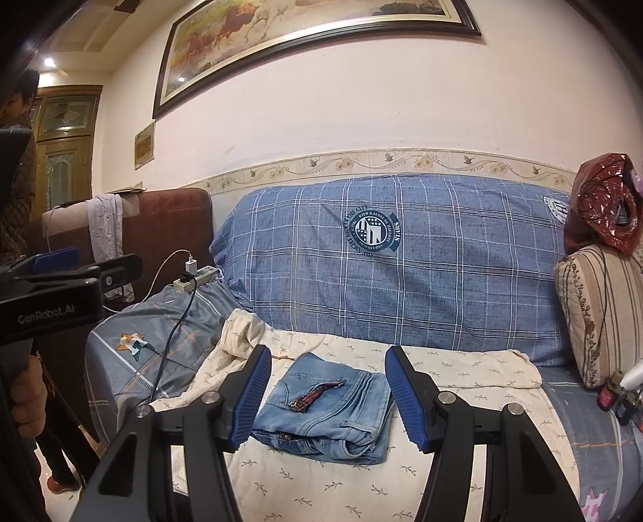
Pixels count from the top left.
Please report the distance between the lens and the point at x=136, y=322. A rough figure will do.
511 millimeters
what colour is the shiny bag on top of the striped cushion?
it's a dark, shiny red.
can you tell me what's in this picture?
a two-fingered gripper is pointed at some folded denim on a cloth-covered sofa, with a framed painting on the wall above and a person partly visible at the left.
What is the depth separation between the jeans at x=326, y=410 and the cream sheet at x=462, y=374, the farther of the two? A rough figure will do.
99 millimeters
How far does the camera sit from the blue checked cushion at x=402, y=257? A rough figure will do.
609 millimeters
